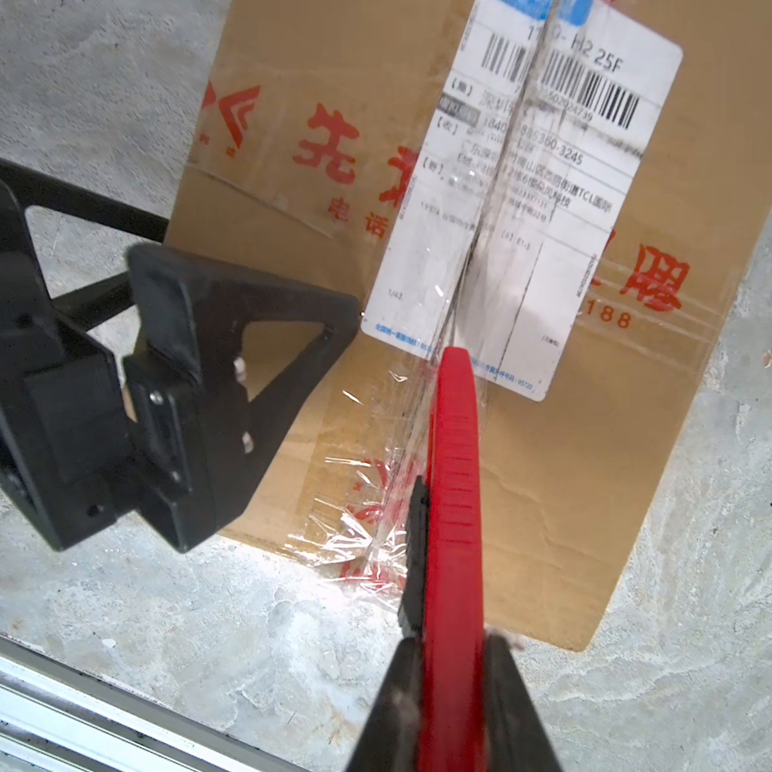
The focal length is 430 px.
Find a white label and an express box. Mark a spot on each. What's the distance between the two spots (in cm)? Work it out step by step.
White label: pixel (555, 220), depth: about 16.1 cm
Express box: pixel (575, 508), depth: about 17.4 cm
Gap across the image: about 10.3 cm
Depth gap = 17.4 - 16.1 = 1.3 cm
Straight-line distance = sqrt(gap across the image^2 + depth gap^2) = sqrt(10.3^2 + 1.3^2) = 10.4 cm
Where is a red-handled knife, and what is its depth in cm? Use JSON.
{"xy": [453, 468], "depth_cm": 10.8}
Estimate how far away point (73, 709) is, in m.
0.293
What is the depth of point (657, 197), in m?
0.163
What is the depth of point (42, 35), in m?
0.246
